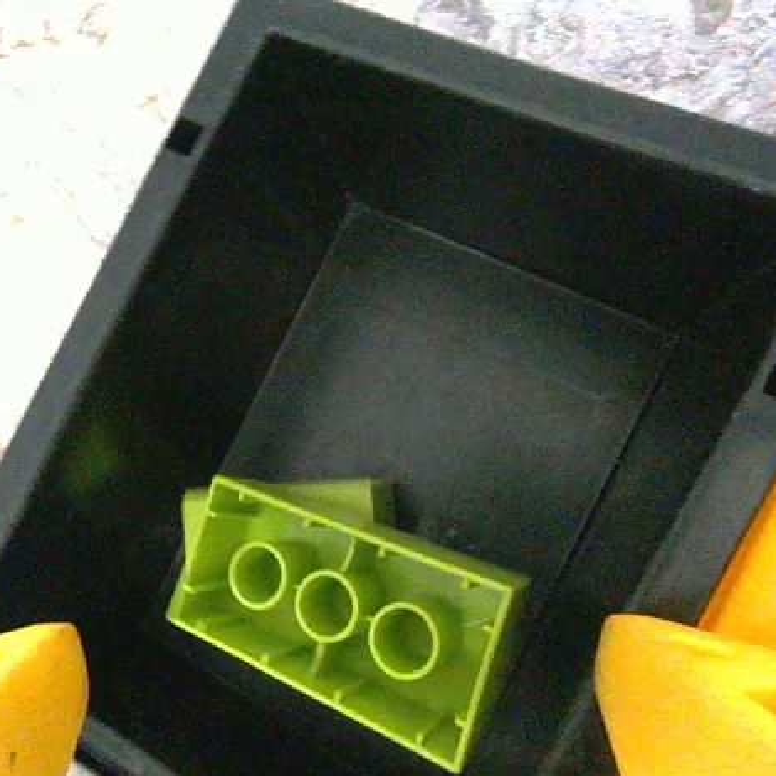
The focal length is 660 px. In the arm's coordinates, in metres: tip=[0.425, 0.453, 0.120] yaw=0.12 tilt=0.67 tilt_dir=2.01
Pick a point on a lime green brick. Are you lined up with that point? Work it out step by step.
Lime green brick: at (350, 630)
Where the gripper would land if it went straight down: (395, 610)
Offset right in the picture ≈ -0.011 m
Offset up in the picture ≈ -0.004 m
Picture right, in the arm's axes = (cos(yaw), sin(yaw)) = (cos(0.12), sin(0.12)) = (0.993, 0.120)
Picture up, in the arm's axes = (-sin(yaw), cos(yaw)) = (-0.120, 0.993)
Move = offset right * picture right + offset up * picture up = -0.011 * (0.993, 0.120) + (-0.004) * (-0.120, 0.993) = (-0.010, -0.005) m
Goal = tip + move = (0.425, 0.453) + (-0.010, -0.005) = (0.415, 0.448) m
Length of the move = sqrt((-0.010)^2 + (-0.005)^2) = 0.011 m
Lined up (within 0.02 m)? 0.011 < 0.02, so yes
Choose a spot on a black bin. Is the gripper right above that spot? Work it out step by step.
Black bin: at (131, 304)
Where the gripper would land if it went straight down: (395, 610)
Offset right in the picture ≈ -0.044 m
Offset up in the picture ≈ 0.061 m
Picture right, in the arm's axes = (cos(yaw), sin(yaw)) = (cos(0.12), sin(0.12)) = (0.993, 0.120)
Picture up, in the arm's axes = (-sin(yaw), cos(yaw)) = (-0.120, 0.993)
Move = offset right * picture right + offset up * picture up = -0.044 * (0.993, 0.120) + 0.061 * (-0.120, 0.993) = (-0.051, 0.055) m
Goal = tip + move = (0.425, 0.453) + (-0.051, 0.055) = (0.374, 0.508) m
Length of the move = sqrt((-0.051)^2 + 0.055^2) = 0.075 m
Lined up (within 0.02 m)? 0.075 >= 0.02, so no
